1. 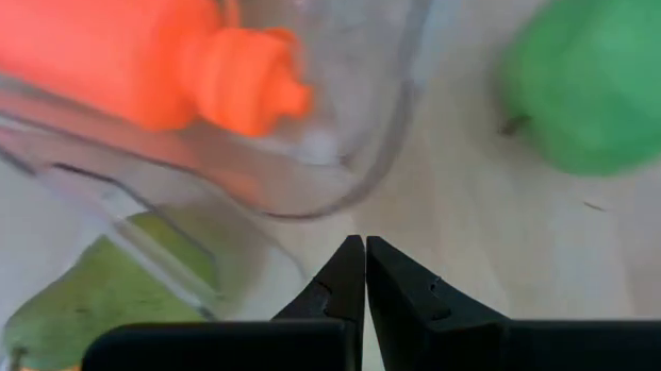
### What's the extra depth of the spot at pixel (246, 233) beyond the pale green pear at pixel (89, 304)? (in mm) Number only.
82

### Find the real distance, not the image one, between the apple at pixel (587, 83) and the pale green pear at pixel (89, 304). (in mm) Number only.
207

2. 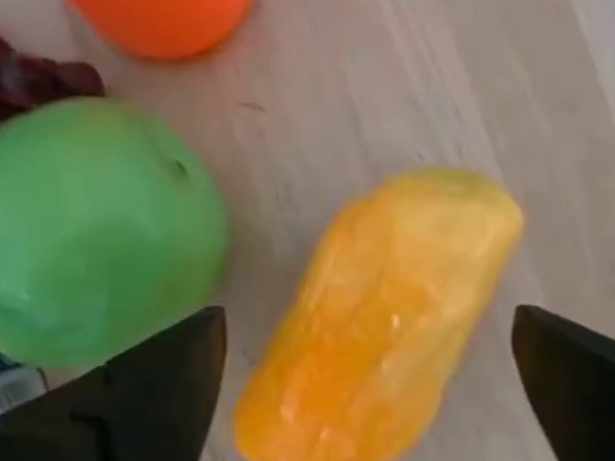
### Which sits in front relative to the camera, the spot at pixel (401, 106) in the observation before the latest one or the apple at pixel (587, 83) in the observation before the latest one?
apple at pixel (587, 83) in the observation before the latest one

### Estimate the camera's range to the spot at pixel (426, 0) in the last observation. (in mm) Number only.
187

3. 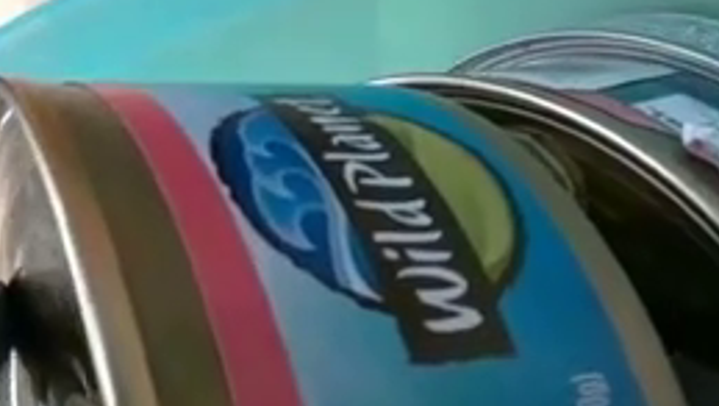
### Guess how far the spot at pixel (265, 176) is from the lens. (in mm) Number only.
75

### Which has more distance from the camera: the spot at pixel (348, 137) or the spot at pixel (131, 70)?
spot at pixel (131, 70)

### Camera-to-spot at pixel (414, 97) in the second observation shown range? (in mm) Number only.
186

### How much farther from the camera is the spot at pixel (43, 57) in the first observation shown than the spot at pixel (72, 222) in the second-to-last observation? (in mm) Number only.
28

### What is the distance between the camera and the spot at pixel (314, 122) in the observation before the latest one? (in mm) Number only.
188

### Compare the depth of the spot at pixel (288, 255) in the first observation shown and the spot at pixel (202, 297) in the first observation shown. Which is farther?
spot at pixel (288, 255) in the first observation shown

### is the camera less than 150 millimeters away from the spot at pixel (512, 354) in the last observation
Yes

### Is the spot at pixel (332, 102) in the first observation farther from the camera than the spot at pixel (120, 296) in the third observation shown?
Yes

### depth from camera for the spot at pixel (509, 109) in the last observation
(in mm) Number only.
112

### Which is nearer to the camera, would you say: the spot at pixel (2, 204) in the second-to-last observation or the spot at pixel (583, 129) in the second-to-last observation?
spot at pixel (2, 204) in the second-to-last observation

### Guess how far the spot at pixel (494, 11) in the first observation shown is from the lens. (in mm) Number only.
185

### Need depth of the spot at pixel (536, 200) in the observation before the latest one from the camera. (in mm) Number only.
182

